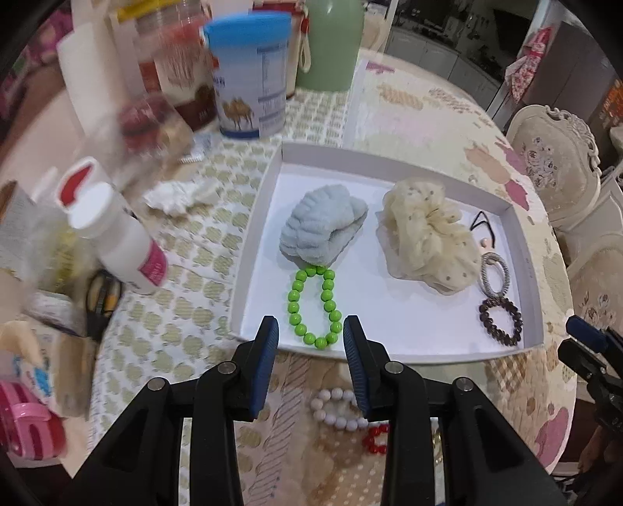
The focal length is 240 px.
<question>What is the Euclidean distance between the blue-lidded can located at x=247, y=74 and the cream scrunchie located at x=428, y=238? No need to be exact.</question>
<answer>261 millimeters</answer>
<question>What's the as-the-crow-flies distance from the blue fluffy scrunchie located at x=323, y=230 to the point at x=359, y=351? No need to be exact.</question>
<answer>108 millimeters</answer>
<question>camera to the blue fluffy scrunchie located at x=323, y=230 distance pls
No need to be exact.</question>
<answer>180 millimeters</answer>
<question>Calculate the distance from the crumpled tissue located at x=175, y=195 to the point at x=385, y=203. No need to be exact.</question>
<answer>208 millimeters</answer>
